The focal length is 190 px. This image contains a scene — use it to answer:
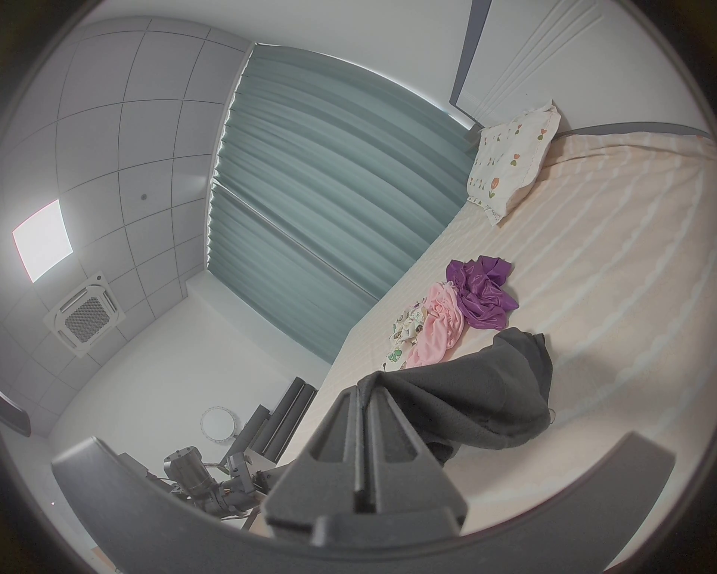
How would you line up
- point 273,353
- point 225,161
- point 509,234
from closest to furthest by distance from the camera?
point 509,234
point 225,161
point 273,353

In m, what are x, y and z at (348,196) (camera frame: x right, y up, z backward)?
(-0.083, 0.800, -1.612)

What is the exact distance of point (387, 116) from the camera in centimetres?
117.8

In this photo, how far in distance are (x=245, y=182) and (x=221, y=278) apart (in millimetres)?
1816

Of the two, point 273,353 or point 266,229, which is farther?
point 273,353

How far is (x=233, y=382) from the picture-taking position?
7.674 ft

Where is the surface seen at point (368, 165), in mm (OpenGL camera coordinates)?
(85, 1000, -1426)

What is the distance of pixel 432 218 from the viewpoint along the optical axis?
1.498 metres

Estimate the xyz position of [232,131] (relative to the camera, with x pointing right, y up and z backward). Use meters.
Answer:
(-1.381, 1.715, -1.523)

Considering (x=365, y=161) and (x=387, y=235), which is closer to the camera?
(x=365, y=161)

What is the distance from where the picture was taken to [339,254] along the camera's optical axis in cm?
194.6

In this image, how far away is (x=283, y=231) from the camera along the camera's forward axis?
1.994 metres

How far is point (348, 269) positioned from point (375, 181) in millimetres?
903

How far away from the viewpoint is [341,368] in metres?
1.273

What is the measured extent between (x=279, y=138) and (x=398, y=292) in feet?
5.806

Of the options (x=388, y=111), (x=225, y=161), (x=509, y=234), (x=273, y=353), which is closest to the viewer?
(x=509, y=234)

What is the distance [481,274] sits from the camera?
402 mm

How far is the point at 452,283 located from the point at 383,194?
1280 mm

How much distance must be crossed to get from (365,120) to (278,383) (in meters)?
3.353

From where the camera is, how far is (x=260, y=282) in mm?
2563

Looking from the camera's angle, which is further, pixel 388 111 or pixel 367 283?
pixel 367 283

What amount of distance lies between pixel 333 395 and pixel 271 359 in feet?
6.792

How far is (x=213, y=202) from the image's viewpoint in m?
2.104
